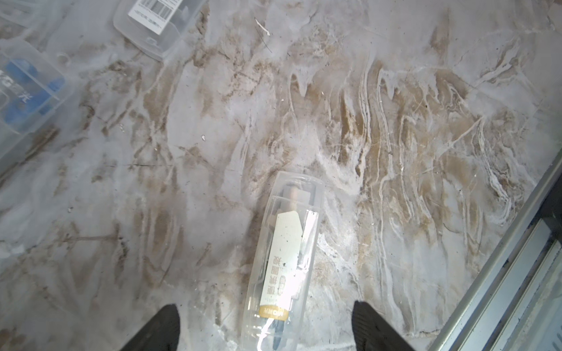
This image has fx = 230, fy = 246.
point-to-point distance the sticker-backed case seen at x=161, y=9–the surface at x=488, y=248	37 cm.
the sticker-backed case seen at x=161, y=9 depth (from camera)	17 cm.
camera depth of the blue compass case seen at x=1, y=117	14 cm.
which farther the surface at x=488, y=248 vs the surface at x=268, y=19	The surface at x=488, y=248.
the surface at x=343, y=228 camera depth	20 cm.
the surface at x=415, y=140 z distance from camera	24 cm.
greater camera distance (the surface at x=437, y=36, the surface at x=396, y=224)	The surface at x=437, y=36.
